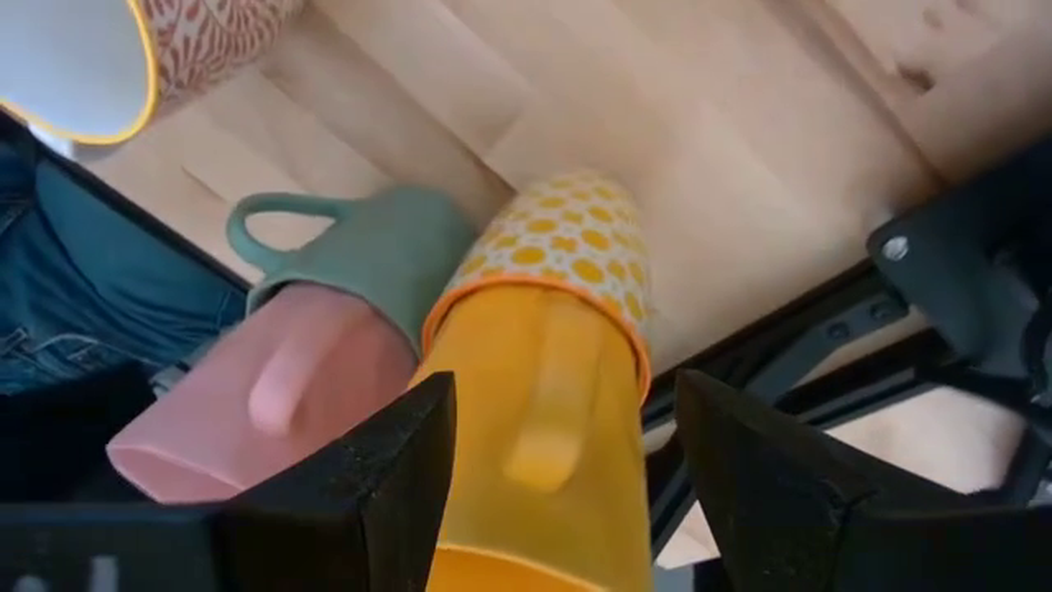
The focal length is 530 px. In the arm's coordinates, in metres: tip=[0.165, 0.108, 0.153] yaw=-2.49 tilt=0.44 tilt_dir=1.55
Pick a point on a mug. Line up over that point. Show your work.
Mug: at (107, 60)
Going straight down, the gripper lands at: (653, 106)
Offset right in the image ≈ -0.168 m
Offset up in the image ≈ 0.034 m
Image right, in the arm's axes = (cos(yaw), sin(yaw)) = (cos(-2.49), sin(-2.49)) = (-0.795, -0.606)
Image up, in the arm's axes = (-sin(yaw), cos(yaw)) = (0.606, -0.795)
Move = offset right × image right + offset up × image up = -0.168 × (-0.795, -0.606) + 0.034 × (0.606, -0.795) = (0.154, 0.075) m
New position = tip + move = (0.165, 0.108) + (0.154, 0.075) = (0.319, 0.183) m
Distance to move = √(0.154² + 0.075²) = 0.171 m
Lined up before moving (within 0.02 m)? 0.171 ≥ 0.02, so no
